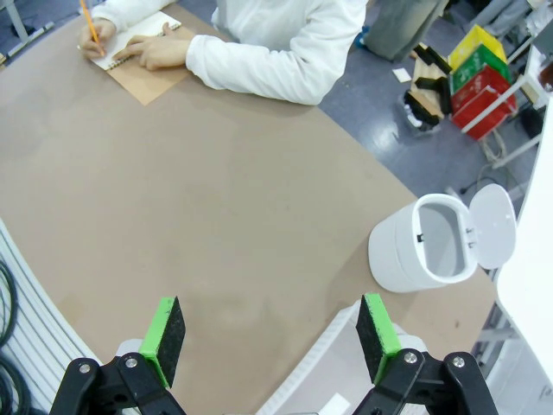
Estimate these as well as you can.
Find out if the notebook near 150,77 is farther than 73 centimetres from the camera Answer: no
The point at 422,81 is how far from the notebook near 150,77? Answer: 197.4 centimetres
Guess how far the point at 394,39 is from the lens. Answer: 172.5 centimetres
